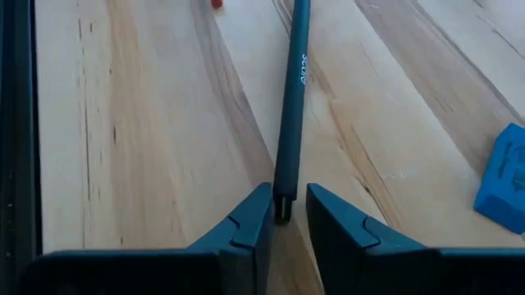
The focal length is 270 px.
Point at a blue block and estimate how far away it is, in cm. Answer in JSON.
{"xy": [501, 188], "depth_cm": 10.9}
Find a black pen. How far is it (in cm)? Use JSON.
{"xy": [292, 97], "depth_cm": 12.1}
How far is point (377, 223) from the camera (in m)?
0.070
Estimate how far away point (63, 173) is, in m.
0.111
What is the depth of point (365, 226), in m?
0.068
